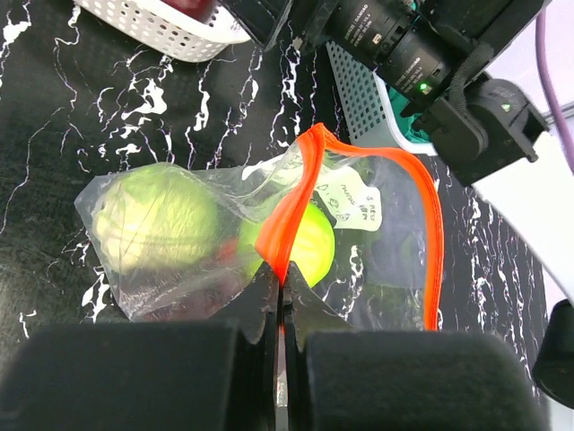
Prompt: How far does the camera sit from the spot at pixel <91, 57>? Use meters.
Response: 0.342 meters.

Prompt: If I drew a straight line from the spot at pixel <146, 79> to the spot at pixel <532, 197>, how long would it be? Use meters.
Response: 0.377 meters.

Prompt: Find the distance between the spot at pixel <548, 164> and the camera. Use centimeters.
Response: 25.3 centimeters.

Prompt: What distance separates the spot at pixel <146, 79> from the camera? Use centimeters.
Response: 36.8 centimeters.

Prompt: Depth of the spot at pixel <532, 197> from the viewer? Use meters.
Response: 0.270 meters.

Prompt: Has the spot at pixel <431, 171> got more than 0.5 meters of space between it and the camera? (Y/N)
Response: Y.

